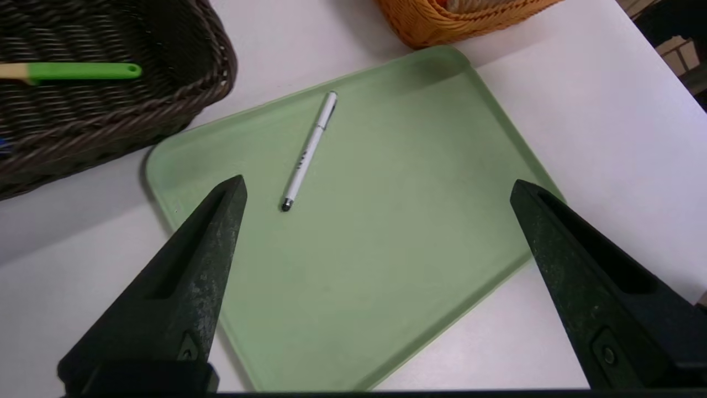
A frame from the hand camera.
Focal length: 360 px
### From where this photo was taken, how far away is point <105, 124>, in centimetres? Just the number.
21.4

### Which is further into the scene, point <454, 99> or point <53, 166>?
point <454, 99>

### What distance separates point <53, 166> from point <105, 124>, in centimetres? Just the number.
7.2

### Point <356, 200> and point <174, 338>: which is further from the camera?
point <356, 200>

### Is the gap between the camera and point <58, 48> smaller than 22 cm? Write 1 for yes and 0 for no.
0

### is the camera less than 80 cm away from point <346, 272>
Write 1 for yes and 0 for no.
1

